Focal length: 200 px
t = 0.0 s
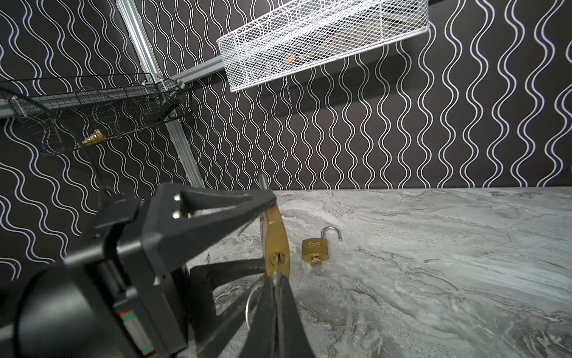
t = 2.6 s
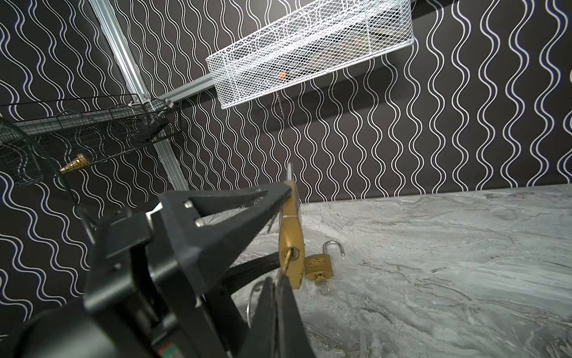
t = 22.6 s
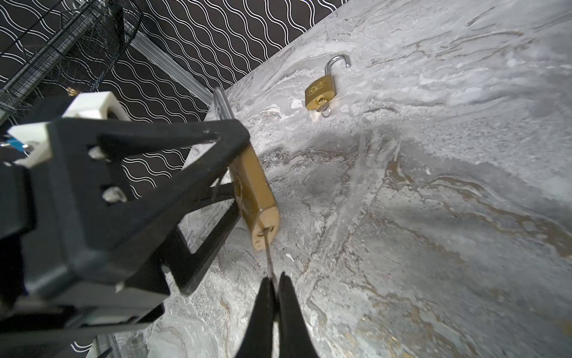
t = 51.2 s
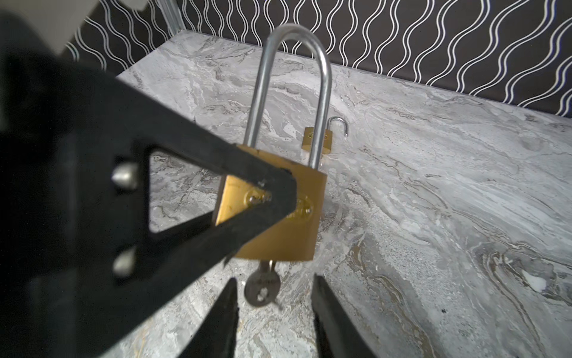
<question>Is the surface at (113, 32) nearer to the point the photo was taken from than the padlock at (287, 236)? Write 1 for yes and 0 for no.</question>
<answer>0</answer>
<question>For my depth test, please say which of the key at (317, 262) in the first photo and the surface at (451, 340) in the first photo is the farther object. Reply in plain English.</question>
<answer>As for the key at (317, 262) in the first photo and the surface at (451, 340) in the first photo, the farther away is the key at (317, 262) in the first photo.</answer>
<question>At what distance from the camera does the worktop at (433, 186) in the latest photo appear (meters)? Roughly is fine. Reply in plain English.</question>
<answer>The worktop at (433, 186) in the latest photo has a depth from the camera of 0.30m.</answer>
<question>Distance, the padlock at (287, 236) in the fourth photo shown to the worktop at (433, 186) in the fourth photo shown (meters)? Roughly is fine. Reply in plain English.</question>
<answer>The padlock at (287, 236) in the fourth photo shown and the worktop at (433, 186) in the fourth photo shown sit about 0.30m from each other.</answer>
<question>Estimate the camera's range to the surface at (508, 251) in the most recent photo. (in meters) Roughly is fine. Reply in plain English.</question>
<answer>The distance from the camera to the surface at (508, 251) in the most recent photo comes out to 0.24m.</answer>
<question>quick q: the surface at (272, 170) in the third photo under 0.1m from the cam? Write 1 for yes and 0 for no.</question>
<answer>0</answer>
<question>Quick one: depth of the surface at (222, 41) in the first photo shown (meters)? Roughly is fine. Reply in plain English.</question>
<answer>The depth of the surface at (222, 41) in the first photo shown is 0.45m.</answer>
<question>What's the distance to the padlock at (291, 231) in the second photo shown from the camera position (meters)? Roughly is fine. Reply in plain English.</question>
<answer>From where the picture was taken, the padlock at (291, 231) in the second photo shown is about 0.14m away.</answer>
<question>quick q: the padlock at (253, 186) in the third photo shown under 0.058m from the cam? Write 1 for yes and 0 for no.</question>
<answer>0</answer>
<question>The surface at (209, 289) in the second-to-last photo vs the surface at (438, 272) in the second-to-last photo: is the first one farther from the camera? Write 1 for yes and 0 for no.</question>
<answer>1</answer>
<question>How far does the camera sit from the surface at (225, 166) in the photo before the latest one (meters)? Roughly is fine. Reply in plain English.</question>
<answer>The surface at (225, 166) in the photo before the latest one lies at roughly 0.10m from the camera.</answer>
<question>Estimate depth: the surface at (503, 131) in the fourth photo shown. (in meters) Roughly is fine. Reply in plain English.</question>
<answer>The depth of the surface at (503, 131) in the fourth photo shown is 0.34m.</answer>
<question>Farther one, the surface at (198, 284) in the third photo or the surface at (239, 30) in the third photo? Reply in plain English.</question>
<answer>Seen from the camera, of the surface at (198, 284) in the third photo and the surface at (239, 30) in the third photo the further one is the surface at (239, 30) in the third photo.</answer>
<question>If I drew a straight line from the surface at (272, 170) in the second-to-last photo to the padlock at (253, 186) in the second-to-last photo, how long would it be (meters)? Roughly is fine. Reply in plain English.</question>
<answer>The straight-line distance between the surface at (272, 170) in the second-to-last photo and the padlock at (253, 186) in the second-to-last photo is 0.23m.</answer>
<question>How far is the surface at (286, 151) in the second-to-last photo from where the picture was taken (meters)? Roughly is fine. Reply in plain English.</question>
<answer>The range from the camera to the surface at (286, 151) in the second-to-last photo is 0.32m.</answer>
